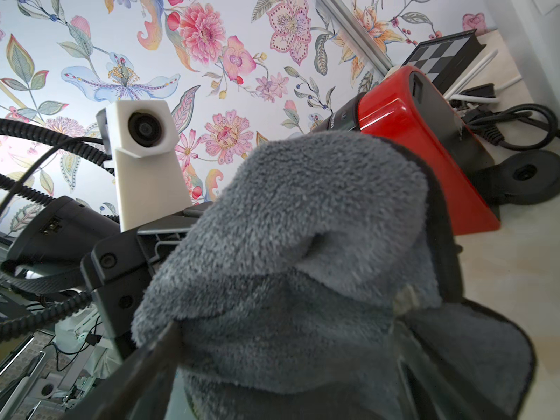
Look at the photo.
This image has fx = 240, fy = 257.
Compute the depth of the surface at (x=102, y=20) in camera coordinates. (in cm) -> About 56.5 cm from the camera.
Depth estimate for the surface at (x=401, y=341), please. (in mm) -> I'd estimate 82 mm.
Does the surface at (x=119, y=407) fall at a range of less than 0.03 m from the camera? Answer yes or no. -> no
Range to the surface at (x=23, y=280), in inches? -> Estimated at 6.0 in.
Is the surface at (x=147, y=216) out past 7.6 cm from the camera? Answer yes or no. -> yes
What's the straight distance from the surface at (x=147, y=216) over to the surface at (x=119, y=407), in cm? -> It comes to 10.9 cm.
